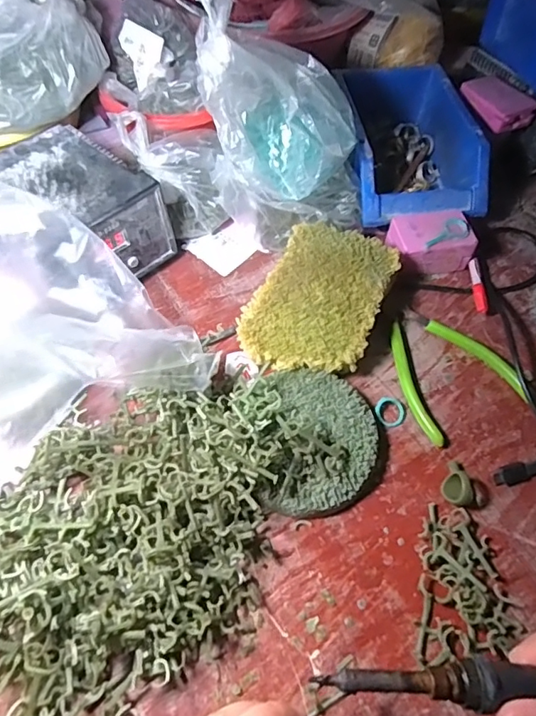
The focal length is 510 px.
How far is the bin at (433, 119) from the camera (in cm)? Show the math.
Opposite edges: (386, 70), (386, 226)
Physical size ~ 16.2 cm
Size in pixels = 226 - 70 = 156 px
Distance from the camera = focal length * physical size / size in pixels = 510 * 16.2 / 156 = 53.0 cm
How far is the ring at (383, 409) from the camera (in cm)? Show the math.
Opposite edges: (374, 412), (406, 412)
Physical size ~ 2.5 cm
Size in pixels = 406 - 374 = 32 px
Distance from the camera = focal length * physical size / size in pixels = 510 * 2.5 / 32 = 39.8 cm
